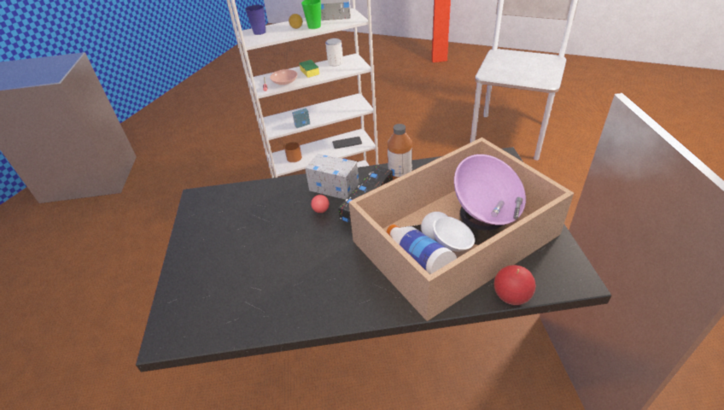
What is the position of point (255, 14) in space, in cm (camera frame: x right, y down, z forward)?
(-44.7, -80.3, 189.8)

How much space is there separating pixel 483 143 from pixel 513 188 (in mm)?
140

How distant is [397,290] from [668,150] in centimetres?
70.2

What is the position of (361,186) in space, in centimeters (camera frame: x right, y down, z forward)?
(-0.1, -4.5, 110.8)

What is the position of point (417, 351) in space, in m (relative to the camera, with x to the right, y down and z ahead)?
(0.218, 0.581, 1.790)

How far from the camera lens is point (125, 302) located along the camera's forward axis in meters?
2.067

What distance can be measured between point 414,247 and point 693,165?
2.065 ft

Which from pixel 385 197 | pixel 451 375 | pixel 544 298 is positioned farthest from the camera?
pixel 451 375

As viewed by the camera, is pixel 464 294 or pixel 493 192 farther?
pixel 493 192

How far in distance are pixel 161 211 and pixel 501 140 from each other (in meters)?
2.061

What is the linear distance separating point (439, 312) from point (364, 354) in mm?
1017

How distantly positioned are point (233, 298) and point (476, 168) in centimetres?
59.5

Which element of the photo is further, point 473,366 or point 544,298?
point 473,366

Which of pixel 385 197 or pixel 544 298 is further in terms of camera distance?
pixel 385 197

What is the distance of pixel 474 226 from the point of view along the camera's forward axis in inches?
37.90

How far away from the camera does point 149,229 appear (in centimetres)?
242.4

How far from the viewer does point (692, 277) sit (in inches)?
39.56

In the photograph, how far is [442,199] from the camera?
1105 millimetres

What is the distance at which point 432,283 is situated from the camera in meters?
0.787

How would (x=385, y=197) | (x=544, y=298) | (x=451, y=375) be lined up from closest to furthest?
1. (x=544, y=298)
2. (x=385, y=197)
3. (x=451, y=375)

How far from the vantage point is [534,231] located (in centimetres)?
91.4

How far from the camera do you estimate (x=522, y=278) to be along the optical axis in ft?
2.731

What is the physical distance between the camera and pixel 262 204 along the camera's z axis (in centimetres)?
114.0
